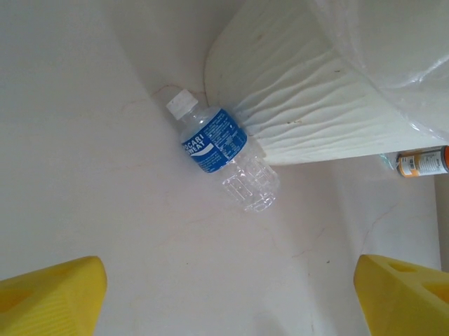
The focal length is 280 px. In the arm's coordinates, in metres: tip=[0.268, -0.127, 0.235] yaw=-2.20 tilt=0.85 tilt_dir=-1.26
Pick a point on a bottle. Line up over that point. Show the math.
Bottle: at (214, 140)
Spot straight below the gripper: (107, 242)
Error right in the picture ≈ 0.086 m
Error up in the picture ≈ 0.102 m
Picture right, in the arm's axes = (cos(yaw), sin(yaw)) = (cos(-2.20), sin(-2.20)) = (-0.589, -0.808)
Picture up, in the arm's axes = (-sin(yaw), cos(yaw)) = (0.808, -0.589)
Move = error right × picture right + error up × picture up = 0.086 × (-0.589, -0.808) + 0.102 × (0.808, -0.589) = (0.032, -0.130) m
Goal = tip + move = (0.268, -0.127) + (0.032, -0.130) = (0.300, -0.257) m
Length of the move = √(0.032² + (-0.130)²) = 0.134 m
Already lined up (within 0.02 m)? 0.134 ≥ 0.02, so no
